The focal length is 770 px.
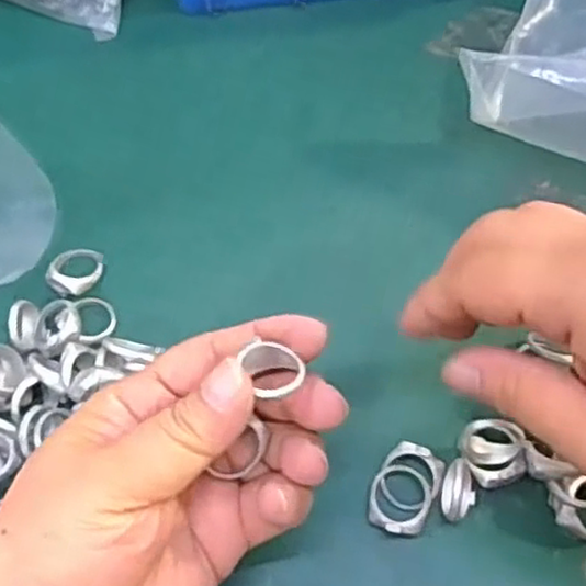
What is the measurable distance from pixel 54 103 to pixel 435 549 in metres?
0.277

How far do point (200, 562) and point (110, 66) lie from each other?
0.858 ft

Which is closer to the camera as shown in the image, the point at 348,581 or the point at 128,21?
the point at 348,581

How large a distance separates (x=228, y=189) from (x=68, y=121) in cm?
9.4

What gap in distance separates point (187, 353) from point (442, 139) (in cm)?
18.2

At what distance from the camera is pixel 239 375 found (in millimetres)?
231

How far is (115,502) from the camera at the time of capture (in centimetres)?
22.0

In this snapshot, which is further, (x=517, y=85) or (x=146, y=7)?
(x=146, y=7)

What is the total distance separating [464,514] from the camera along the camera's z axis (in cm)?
29.3

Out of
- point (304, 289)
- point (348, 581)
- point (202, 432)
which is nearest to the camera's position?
point (202, 432)

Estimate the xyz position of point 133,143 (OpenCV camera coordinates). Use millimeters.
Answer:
(-79, -75, 376)

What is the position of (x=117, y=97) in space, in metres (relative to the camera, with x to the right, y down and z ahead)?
(-0.090, -0.101, 0.391)

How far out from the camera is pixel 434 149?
1.204 feet

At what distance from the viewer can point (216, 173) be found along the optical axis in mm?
367

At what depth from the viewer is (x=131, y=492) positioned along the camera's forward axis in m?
0.223

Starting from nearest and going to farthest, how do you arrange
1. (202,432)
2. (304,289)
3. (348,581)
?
(202,432) → (348,581) → (304,289)

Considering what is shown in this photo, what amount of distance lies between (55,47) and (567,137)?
26.8cm

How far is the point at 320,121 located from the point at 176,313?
11.9 centimetres

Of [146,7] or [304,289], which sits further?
[146,7]

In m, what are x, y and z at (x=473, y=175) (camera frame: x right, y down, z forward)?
(0.084, -0.056, 0.359)

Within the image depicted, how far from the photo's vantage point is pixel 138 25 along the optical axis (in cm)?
40.7

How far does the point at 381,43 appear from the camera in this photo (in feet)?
1.293

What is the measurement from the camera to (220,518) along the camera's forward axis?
0.836ft
